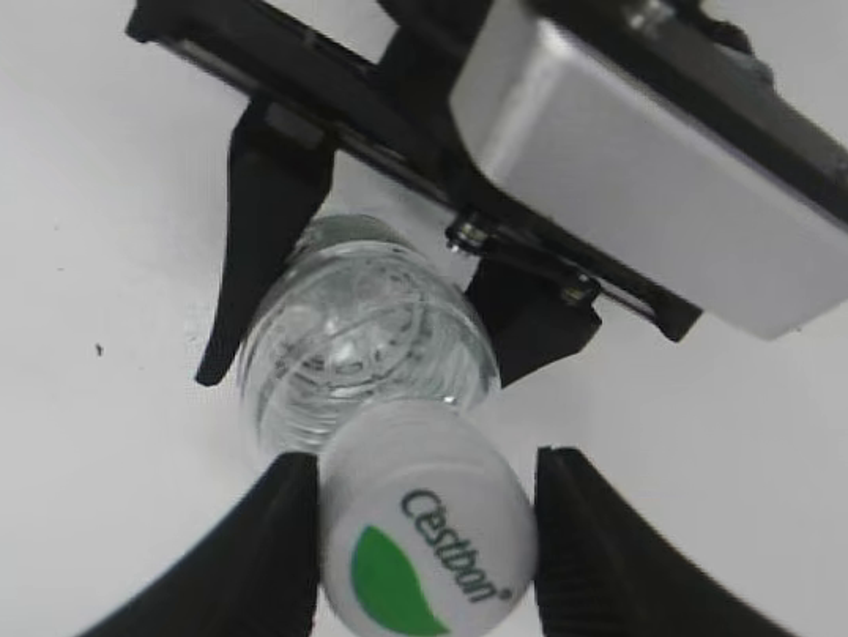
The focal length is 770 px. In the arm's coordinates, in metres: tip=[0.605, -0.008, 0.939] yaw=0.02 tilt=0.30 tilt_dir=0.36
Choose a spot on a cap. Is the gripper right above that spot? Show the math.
Cap: at (424, 549)
Where the gripper would land: (433, 511)
Gap right in the image: about -0.007 m
Gap up in the image: about 0.006 m (measured parallel to the ground, though from here the point appears below the landing spot)
Image right, in the arm's axes = (cos(yaw), sin(yaw)) = (cos(0.02), sin(0.02)) = (1.000, 0.020)
Image up, in the arm's axes = (-sin(yaw), cos(yaw)) = (-0.020, 1.000)
Move = gap right * image right + gap up * image up = -0.007 * (1.000, 0.020) + 0.006 * (-0.020, 1.000) = (-0.007, 0.006) m
New position = tip + move = (0.605, -0.008) + (-0.007, 0.006) = (0.598, -0.002) m
Distance to move = sqrt((-0.007)^2 + 0.006^2) = 0.009 m
Lined up (within 0.02 m)? 0.009 < 0.02, so yes
